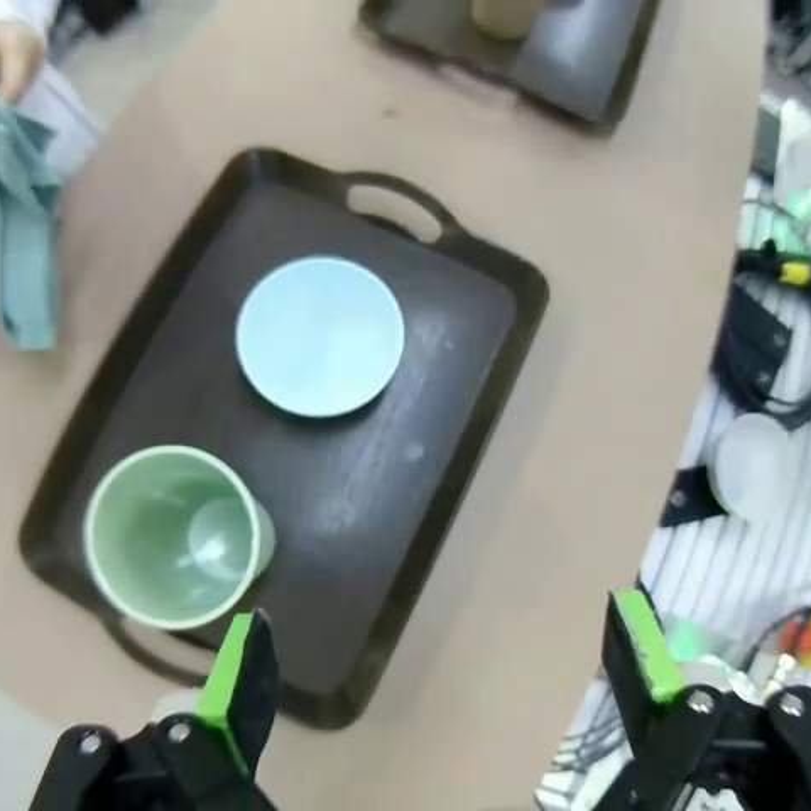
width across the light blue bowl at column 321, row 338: 11.5 cm.
